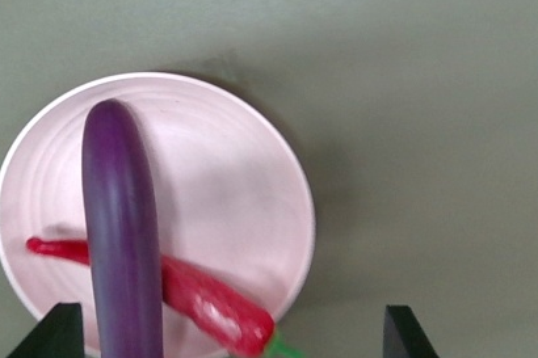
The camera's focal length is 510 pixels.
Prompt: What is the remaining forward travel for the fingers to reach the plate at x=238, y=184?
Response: Roughly 16.6cm

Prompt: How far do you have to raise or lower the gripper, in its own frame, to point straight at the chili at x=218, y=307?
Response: 6.7cm down

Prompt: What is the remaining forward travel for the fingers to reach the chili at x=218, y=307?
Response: Roughly 15.0cm

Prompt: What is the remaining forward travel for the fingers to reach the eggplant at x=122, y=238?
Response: Roughly 11.8cm

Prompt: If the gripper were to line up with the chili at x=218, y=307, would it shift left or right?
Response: Left

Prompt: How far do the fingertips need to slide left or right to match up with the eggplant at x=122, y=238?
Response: 7.1cm left

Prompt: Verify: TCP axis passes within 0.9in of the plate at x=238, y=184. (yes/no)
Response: Yes

